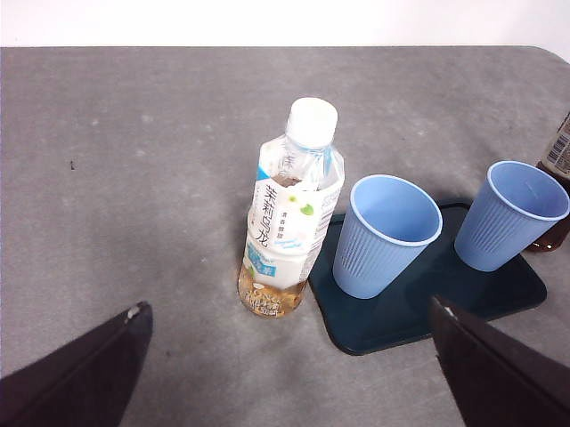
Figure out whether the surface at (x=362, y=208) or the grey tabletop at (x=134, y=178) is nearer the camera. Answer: the surface at (x=362, y=208)
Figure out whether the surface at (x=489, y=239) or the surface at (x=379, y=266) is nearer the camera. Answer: the surface at (x=379, y=266)
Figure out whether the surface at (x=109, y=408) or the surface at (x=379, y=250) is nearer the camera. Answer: the surface at (x=109, y=408)
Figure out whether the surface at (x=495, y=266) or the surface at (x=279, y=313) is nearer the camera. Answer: the surface at (x=279, y=313)
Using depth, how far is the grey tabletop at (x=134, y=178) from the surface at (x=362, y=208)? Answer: 10.2 inches
